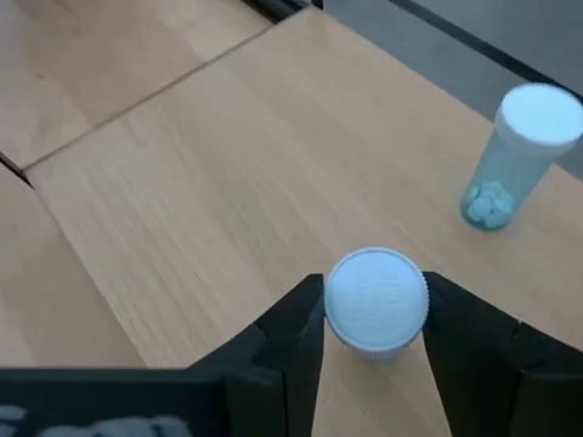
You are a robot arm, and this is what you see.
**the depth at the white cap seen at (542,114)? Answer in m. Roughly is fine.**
0.12 m

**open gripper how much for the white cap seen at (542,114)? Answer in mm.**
25 mm

